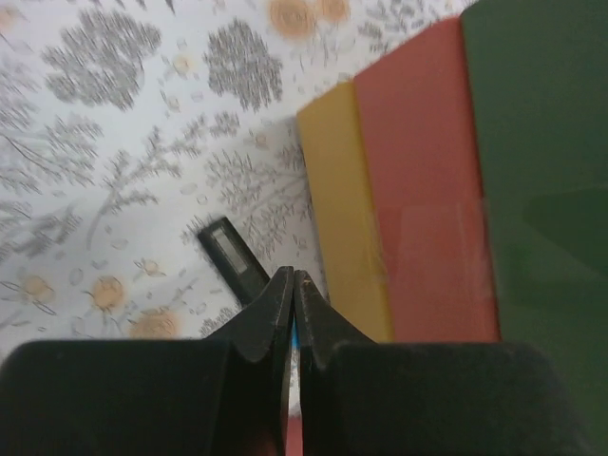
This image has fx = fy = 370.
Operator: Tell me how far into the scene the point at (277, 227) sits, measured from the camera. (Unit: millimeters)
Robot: 280 mm
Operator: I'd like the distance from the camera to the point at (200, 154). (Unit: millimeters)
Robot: 254 mm
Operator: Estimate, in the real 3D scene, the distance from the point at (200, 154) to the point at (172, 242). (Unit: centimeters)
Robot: 6.3 cm
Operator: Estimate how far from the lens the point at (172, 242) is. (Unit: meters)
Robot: 0.247 m
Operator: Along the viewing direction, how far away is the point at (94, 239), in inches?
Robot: 8.9 in
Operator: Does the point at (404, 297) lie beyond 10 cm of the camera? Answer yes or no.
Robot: Yes
